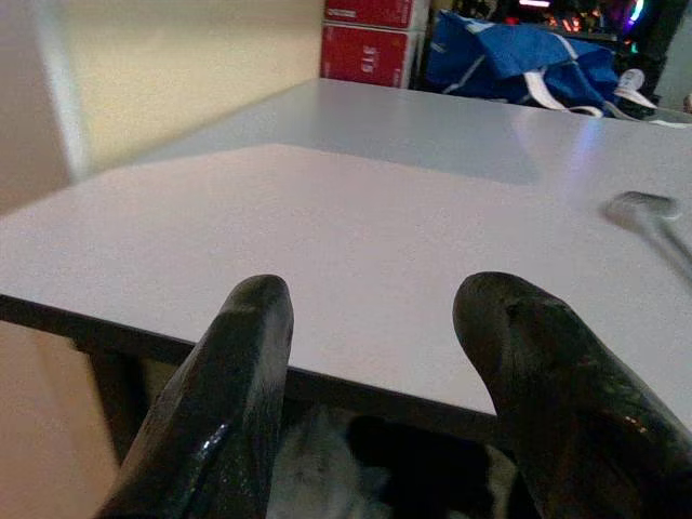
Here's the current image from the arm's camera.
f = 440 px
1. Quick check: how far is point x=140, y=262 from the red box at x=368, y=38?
72.9 centimeters
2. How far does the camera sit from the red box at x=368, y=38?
83.6 centimeters
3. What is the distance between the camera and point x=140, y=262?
26.1 centimeters
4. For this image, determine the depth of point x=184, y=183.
36.6 centimeters
